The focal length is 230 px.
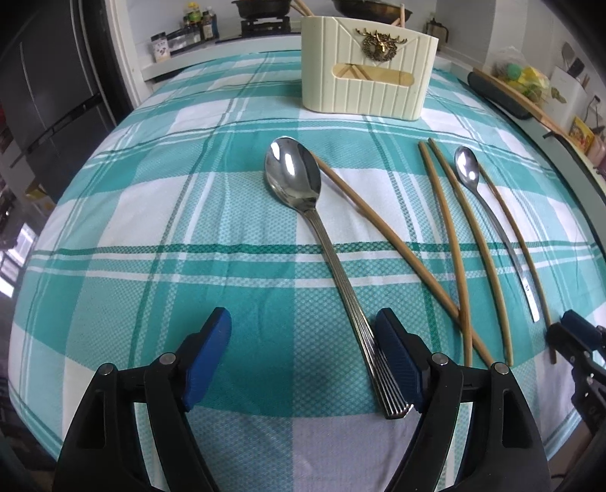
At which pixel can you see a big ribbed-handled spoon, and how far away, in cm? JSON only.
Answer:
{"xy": [294, 174], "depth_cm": 15.8}

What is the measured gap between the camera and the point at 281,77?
337mm

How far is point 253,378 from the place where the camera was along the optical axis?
0.101 metres

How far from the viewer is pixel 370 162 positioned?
18.8 centimetres

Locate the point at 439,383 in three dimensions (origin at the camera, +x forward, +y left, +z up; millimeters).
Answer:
(57, -45, -43)

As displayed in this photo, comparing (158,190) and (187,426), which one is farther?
(158,190)

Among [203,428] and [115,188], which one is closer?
[203,428]

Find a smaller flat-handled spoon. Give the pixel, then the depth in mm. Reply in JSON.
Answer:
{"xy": [468, 167], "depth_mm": 172}

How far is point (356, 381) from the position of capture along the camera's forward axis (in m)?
0.099

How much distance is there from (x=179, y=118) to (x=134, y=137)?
0.247ft

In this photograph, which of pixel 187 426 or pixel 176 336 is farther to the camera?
pixel 176 336

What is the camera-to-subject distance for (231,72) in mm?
392

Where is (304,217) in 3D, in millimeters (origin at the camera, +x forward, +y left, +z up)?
(155, -2, 22)

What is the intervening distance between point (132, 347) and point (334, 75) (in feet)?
0.997

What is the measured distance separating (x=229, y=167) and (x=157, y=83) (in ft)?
2.387

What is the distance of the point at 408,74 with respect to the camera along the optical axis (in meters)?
0.191

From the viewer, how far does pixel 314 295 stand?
126mm

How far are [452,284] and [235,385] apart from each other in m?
0.140

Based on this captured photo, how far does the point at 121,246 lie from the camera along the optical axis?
14.6 cm
